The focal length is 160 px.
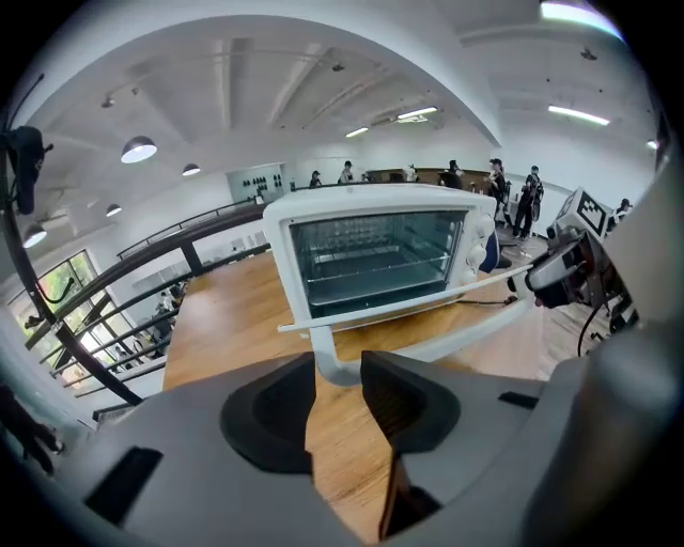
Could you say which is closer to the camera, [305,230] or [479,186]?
[305,230]

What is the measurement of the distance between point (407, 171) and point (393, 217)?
5819mm

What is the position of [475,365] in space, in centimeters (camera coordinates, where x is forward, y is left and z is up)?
(22.9, -25.8, -17.7)

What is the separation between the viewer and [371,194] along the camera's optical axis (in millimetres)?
199

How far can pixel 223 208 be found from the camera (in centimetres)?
489.0

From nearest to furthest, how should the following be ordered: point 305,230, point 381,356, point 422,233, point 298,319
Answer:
1. point 381,356
2. point 298,319
3. point 422,233
4. point 305,230

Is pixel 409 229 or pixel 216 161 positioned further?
pixel 216 161

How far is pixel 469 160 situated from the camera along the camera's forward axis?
139.12 inches

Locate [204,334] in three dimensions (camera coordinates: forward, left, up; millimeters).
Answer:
(345, 369, -167)

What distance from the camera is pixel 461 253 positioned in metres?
0.29

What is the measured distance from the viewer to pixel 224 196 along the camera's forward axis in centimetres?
471.3

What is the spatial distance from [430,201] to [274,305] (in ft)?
1.45

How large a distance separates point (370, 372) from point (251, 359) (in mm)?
316

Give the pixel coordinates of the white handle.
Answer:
(432, 345)

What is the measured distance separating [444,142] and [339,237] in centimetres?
621.3

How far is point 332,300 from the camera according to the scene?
0.30 metres

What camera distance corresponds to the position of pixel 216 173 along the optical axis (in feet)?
13.57

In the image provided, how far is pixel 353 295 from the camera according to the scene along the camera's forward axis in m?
0.31
